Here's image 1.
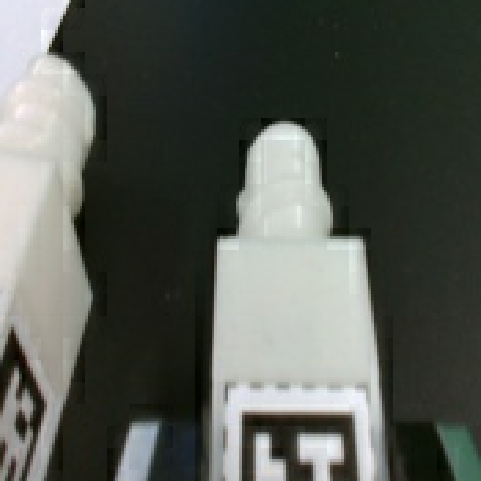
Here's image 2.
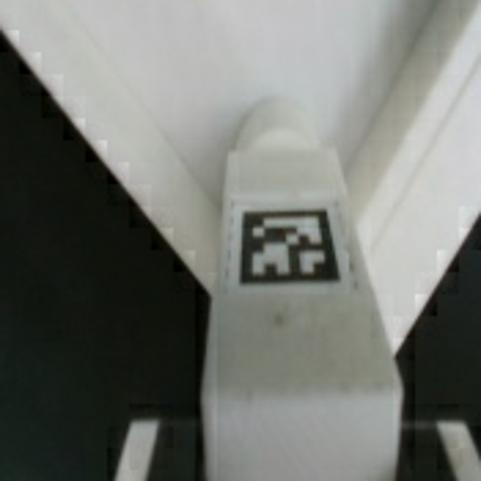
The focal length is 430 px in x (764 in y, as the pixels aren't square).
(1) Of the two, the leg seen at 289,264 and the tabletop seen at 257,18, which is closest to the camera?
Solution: leg
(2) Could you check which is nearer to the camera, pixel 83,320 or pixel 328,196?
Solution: pixel 328,196
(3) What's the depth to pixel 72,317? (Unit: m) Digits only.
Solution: 0.175
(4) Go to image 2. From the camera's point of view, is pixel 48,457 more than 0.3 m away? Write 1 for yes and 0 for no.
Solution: 0
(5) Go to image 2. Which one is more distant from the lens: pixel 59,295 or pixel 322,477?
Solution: pixel 59,295
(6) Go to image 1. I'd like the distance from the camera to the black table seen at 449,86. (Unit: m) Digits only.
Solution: 0.154
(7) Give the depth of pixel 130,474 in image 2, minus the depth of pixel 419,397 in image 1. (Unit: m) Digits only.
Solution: -0.034
